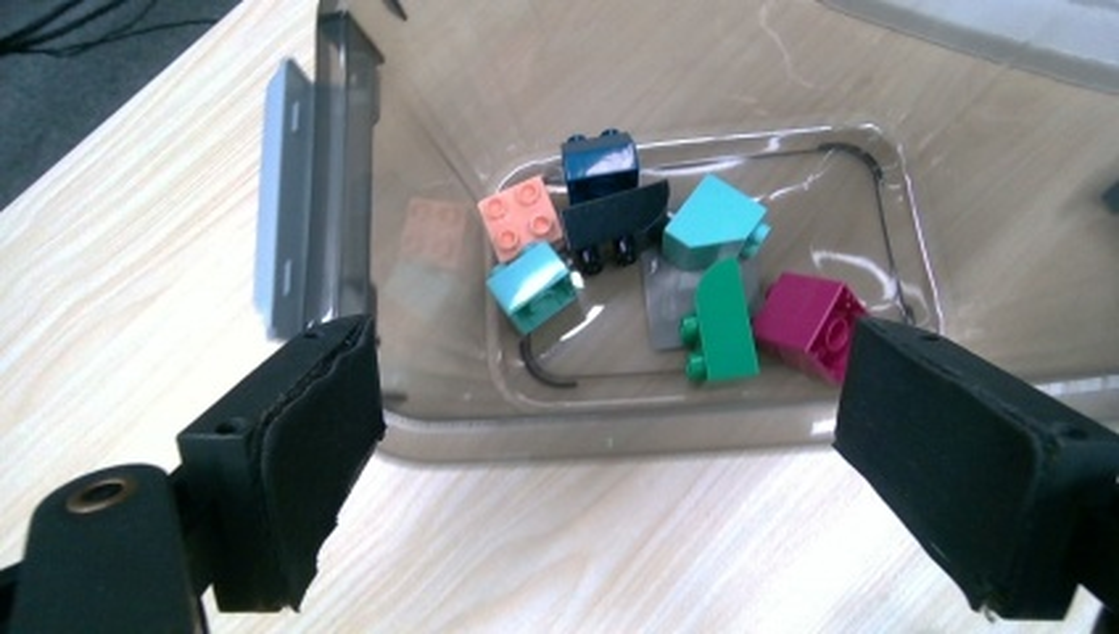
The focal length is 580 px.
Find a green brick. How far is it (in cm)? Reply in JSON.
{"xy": [724, 320], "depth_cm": 22.7}
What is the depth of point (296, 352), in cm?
8.4
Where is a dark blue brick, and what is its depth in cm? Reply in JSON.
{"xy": [600, 162], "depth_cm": 24.7}
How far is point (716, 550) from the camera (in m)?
0.238
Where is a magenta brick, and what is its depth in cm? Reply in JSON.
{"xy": [808, 320], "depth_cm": 22.4}
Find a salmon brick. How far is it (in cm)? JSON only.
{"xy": [523, 215], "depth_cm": 25.8}
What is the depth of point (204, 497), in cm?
6.5
